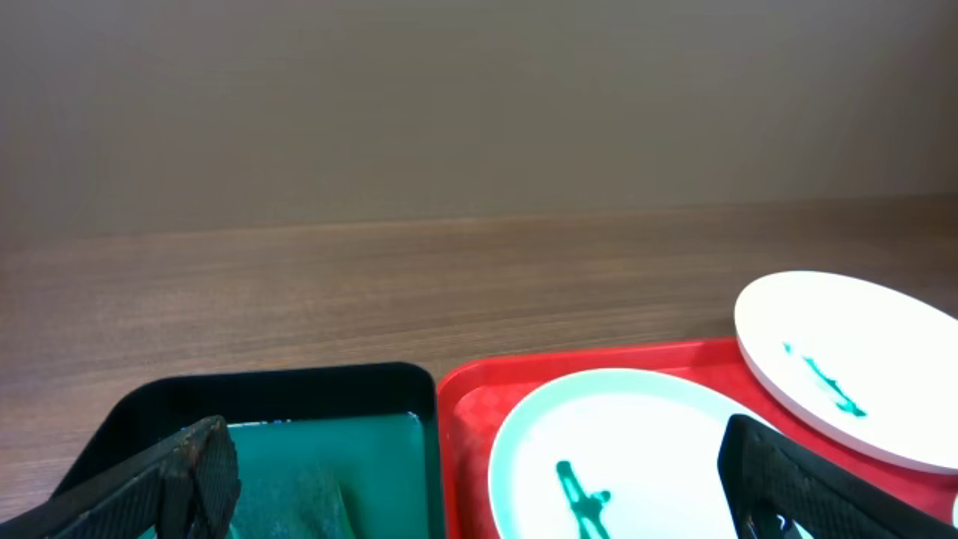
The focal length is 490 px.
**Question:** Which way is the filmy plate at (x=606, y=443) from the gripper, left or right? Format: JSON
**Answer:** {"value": "right"}

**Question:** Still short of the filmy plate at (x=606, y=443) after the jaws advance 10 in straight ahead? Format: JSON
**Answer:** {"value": false}

